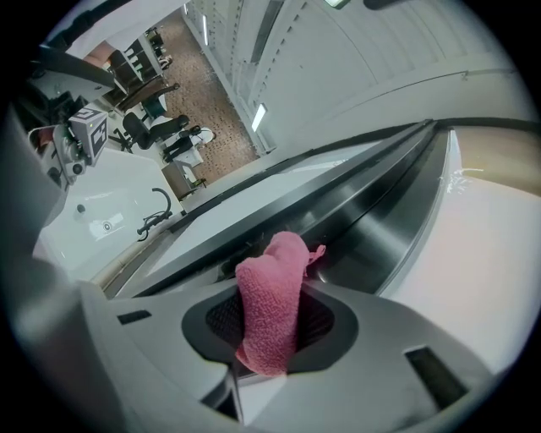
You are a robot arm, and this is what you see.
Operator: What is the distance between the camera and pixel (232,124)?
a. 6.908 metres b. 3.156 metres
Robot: b.
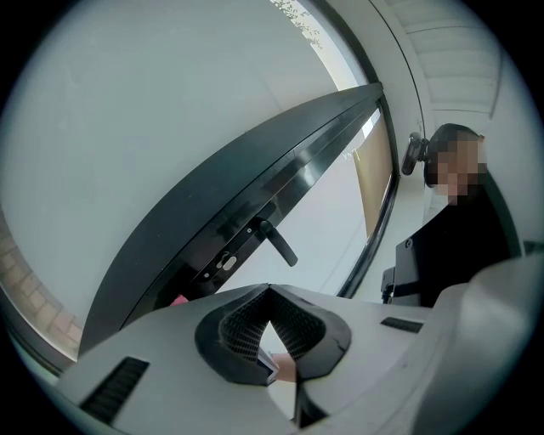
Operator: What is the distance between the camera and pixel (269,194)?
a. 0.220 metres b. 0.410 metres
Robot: a.
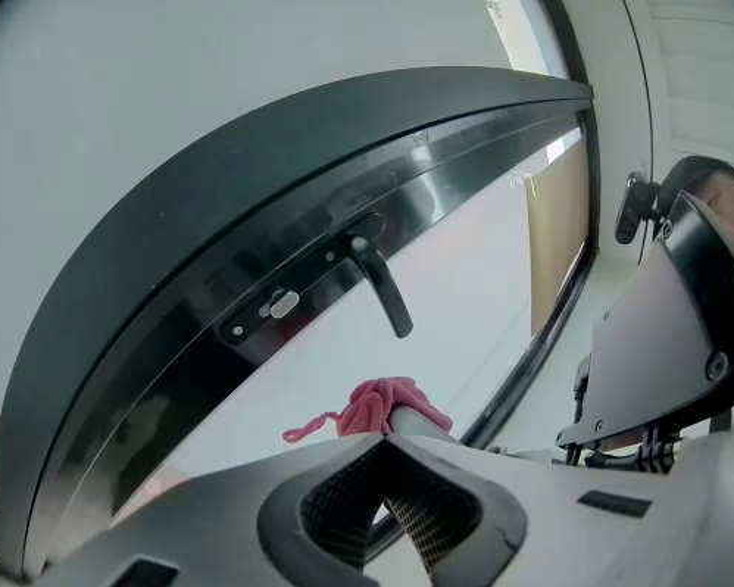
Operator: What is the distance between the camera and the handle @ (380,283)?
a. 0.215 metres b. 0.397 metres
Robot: a.
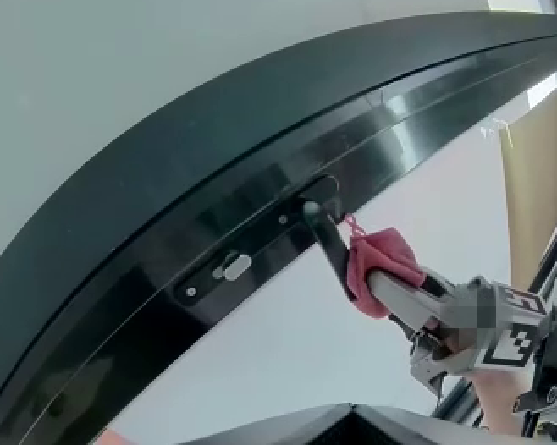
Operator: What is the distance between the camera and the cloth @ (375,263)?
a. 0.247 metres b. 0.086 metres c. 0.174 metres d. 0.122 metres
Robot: a.
